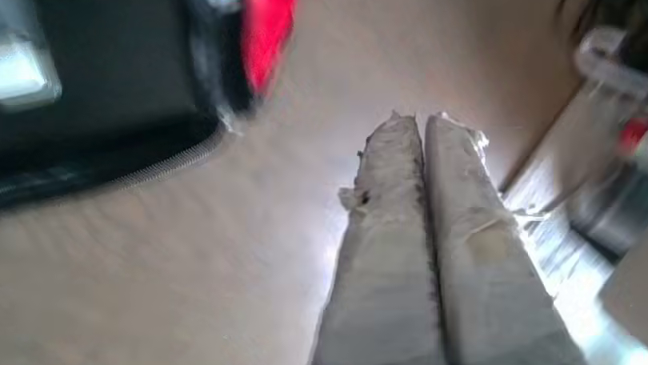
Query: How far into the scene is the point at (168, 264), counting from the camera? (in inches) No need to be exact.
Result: 21
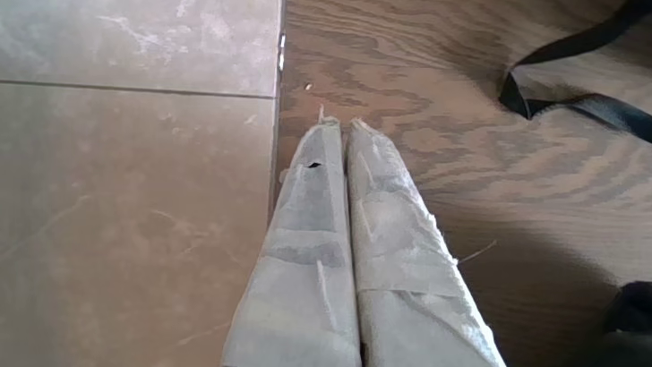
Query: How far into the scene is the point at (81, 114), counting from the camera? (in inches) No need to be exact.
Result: 22
